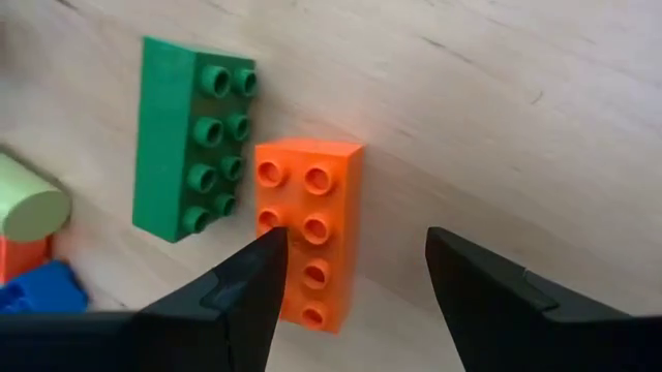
Judging by the photo, are the gripper fingertips left of the long orange studded brick at (309,233) or right of it?

right

Which side is the long orange studded brick at (309,233) on compared to the green brick at (193,140) in the image, right or left?

right

Assuming the green brick at (193,140) stays put, should the long orange studded brick at (309,233) be carried down or up in the picture to reach it?

up

